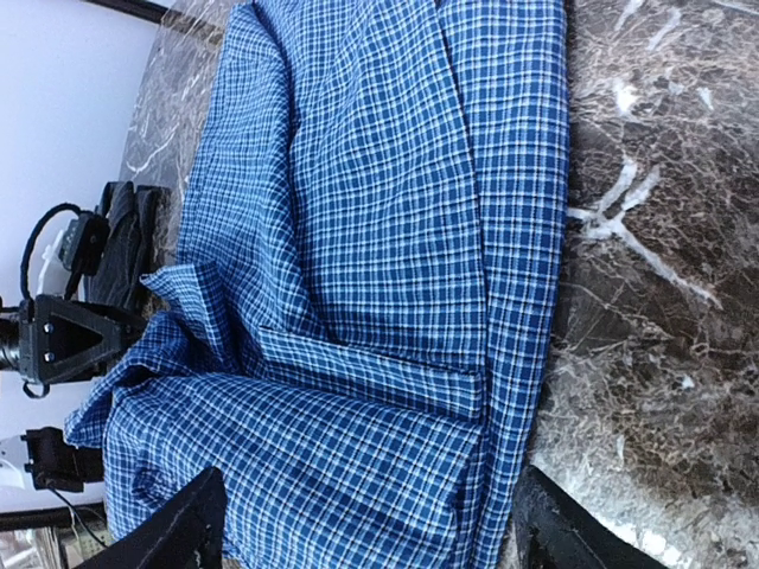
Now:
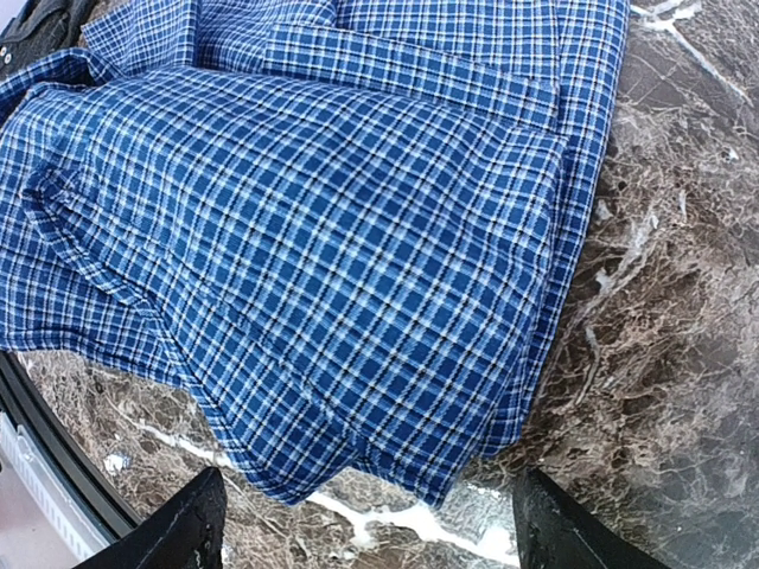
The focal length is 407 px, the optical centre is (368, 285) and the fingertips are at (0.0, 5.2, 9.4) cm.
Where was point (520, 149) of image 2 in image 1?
[435, 451]
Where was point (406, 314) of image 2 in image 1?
out of view
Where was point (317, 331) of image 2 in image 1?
out of view
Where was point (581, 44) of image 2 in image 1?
[505, 307]
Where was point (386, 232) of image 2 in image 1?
[327, 539]
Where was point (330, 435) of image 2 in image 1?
out of view
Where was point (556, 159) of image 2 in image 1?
[462, 460]
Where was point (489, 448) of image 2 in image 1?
out of view
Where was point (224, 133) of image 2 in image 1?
[232, 466]
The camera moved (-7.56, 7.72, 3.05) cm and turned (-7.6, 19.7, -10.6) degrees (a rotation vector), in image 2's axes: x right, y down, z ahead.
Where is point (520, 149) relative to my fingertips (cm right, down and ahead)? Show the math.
Match in image 1: (435, 451)
Lens distortion: large, but it mostly cancels out here
Corrected for the turn = (435, 451) rotated by (7.6, -19.7, 10.6) degrees = (268, 389)
Parallax in x = 268 − 520 = -252 px
Pixels from centre = 268 − 368 = -100 px
Depth = (focal length × move right − pixels from centre × move ahead) ÷ parallax = (407 × (-7.56) − (-100) × 3.05) ÷ (-252) = (-3076.92 − (-305)) ÷ (-252) = -2771.92 ÷ (-252) = 11.0 cm
Right of the camera ≈ 4.5 cm
Down from the camera ≈ -4.0 cm
From the fingertips = (right, down, depth) − fingertips = (4.5, -4.0, 11.0) − (0.0, 5.2, 9.4) = (4.5, -9.2, 1.6) cm
Would the fingertips close on that exact spot? no
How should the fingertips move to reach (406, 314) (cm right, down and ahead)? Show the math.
Match in image 1: out of view, so can't triangulate
Depth ≈ 8.8 cm
Right of the camera = (x − centre x) × depth ÷ focal length = (406 − 368) × 8.8 ÷ 407 = 0.8 cm
Down from the camera = (y − centre y) × depth ÷ focal length = (314 − 285) × 8.8 ÷ 407 = 0.6 cm
From the fingertips = (right, down, depth) − fingertips = (0.8, 0.6, 8.8) − (0.0, 5.2, 9.4) = (0.8, -4.6, -0.6) cm
Would the fingertips close on that exact spot? no
